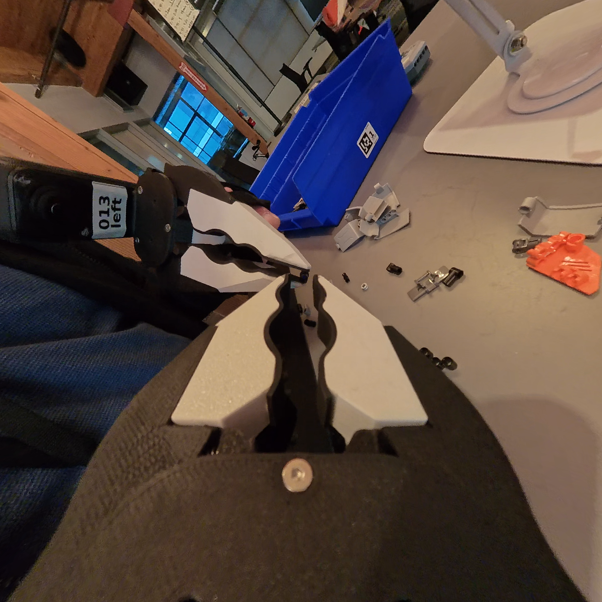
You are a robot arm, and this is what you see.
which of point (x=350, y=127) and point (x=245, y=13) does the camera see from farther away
point (x=245, y=13)

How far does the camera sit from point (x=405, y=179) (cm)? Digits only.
32.2

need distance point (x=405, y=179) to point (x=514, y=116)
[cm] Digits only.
11.0

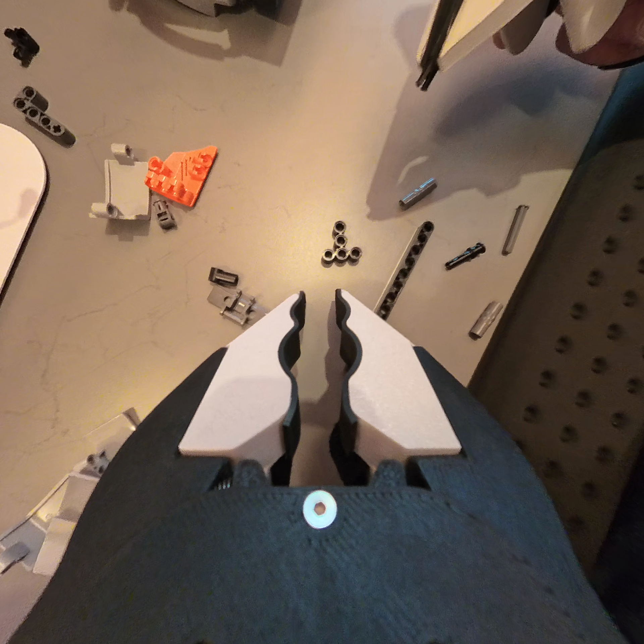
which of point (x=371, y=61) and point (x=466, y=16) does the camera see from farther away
point (x=371, y=61)

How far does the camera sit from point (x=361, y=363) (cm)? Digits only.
8.7

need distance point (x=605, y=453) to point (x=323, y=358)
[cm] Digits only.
16.5

